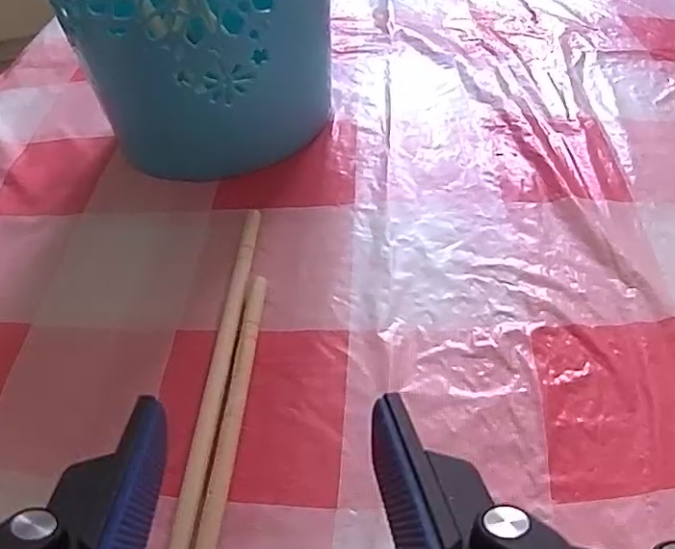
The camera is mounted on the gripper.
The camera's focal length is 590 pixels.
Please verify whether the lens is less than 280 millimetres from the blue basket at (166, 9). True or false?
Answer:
True.
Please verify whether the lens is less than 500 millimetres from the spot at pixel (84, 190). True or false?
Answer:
True.
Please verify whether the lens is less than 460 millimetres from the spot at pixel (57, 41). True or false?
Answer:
True.
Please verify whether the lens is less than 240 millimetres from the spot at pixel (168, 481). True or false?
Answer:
True.
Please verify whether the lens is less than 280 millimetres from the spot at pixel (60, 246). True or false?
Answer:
True.
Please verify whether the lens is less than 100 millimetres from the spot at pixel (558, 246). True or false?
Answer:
False.
